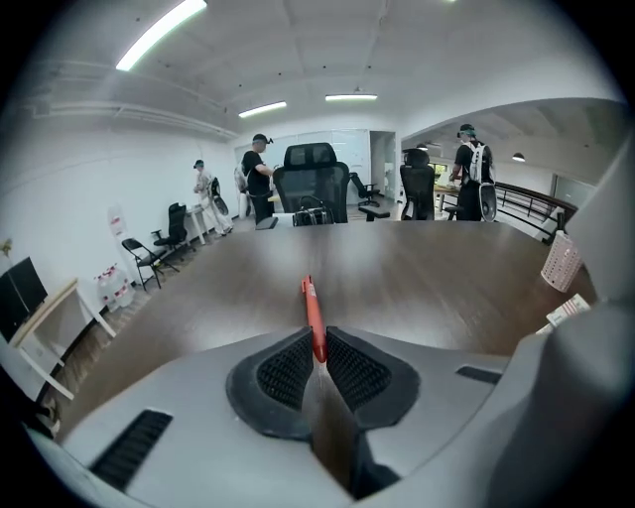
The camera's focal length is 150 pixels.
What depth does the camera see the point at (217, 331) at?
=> The camera is 0.152 m from the point at (217, 331).
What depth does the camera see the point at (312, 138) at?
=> Close to 3.884 m.
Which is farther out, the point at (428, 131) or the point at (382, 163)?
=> I'd go with the point at (382, 163).
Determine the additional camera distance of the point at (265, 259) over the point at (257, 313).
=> by 0.129 m
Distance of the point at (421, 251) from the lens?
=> 0.274 m or so.
